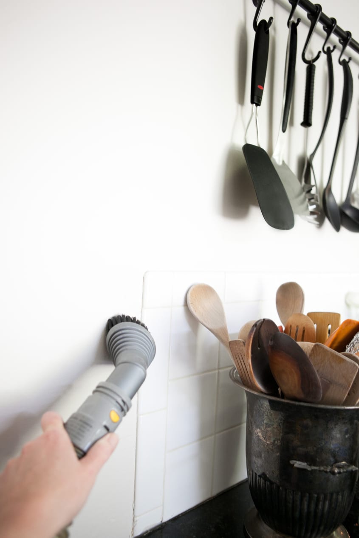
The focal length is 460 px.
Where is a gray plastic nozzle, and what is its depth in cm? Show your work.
Location: (115, 387)
Edge pixels: (77, 455), (143, 326)
Span in the image = √((143 - 77)² + (455 - 326)²) = 145 px
Actual span ≈ 16.0 cm
Depth = focal length × actual span / span in the image = 460 × 16.0 / 145 = 50.8 cm
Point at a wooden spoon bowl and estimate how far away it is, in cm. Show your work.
Location: (293, 369)
Edge pixels: (273, 334), (312, 402)
Span in the image = √((312 - 273)² + (402 - 334)²) = 78 px
Actual span ≈ 10.1 cm
Depth = focal length × actual span / span in the image = 460 × 10.1 / 78 = 59.6 cm
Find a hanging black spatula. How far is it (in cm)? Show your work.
Location: (257, 155)
Edge pixels: (258, 22), (275, 227)
Span in the image = √((275 - 258)² + (227 - 22)²) = 206 px
Actual span ≈ 33.8 cm
Depth = focal length × actual span / span in the image = 460 × 33.8 / 206 = 75.5 cm
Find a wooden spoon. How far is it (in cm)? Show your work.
Location: (261, 355)
Edge pixels: (259, 319), (262, 391)
Span in the image = √((262 - 259)² + (391 - 319)²) = 72 px
Actual span ≈ 9.9 cm
Depth = focal length × actual span / span in the image = 460 × 9.9 / 72 = 63.2 cm
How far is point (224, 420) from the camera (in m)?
0.774
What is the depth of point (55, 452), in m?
0.437
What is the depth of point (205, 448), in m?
0.750
